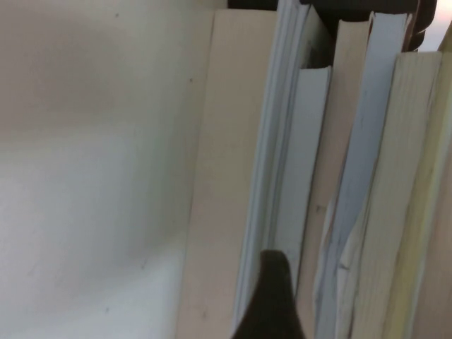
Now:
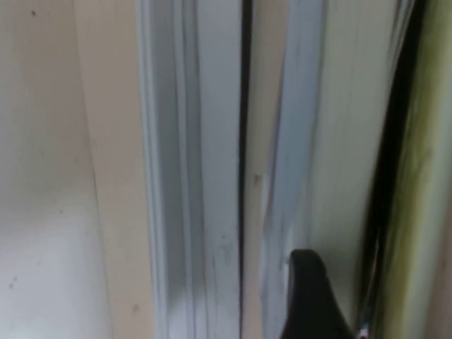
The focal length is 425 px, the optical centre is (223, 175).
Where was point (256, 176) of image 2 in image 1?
[318, 206]
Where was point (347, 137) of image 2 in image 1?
[395, 177]
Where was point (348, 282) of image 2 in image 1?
[389, 284]
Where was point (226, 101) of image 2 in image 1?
[302, 150]
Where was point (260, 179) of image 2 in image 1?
[322, 208]
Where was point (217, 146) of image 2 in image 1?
[290, 182]
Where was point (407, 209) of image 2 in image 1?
[435, 227]
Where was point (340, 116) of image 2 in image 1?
[392, 162]
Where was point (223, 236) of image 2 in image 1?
[286, 253]
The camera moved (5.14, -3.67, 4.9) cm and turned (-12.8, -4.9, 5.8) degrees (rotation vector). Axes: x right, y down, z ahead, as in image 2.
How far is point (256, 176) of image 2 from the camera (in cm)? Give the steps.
Same point in image 1: (318, 206)
Lens distortion: small
Corrected for the turn = (318, 206) rotated by (12.8, 4.9, -5.8) degrees = (356, 98)
Parallax in x = 356 - 256 = 100 px
Pixels from centre = 356 - 223 = 133 px
Depth = (focal length * move right - pixels from centre * move ahead) / parallax = (425 * 5.14 - 133 * 4.9) / 100 = (2184.5 - 651.7) / 100 = 1532.8 / 100 = 15.3 cm
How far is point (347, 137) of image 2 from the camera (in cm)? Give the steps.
Same point in image 1: (395, 177)
Lens distortion: small
Corrected for the turn = (395, 177) rotated by (12.8, 4.9, -5.8) degrees = (439, 58)
Parallax in x = 439 - 347 = 92 px
Pixels from centre = 439 - 223 = 216 px
Depth = (focal length * move right - pixels from centre * move ahead) / parallax = (425 * 5.14 - 216 * 4.9) / 92 = (2184.5 - 1058.4) / 92 = 1126.1 / 92 = 12.2 cm
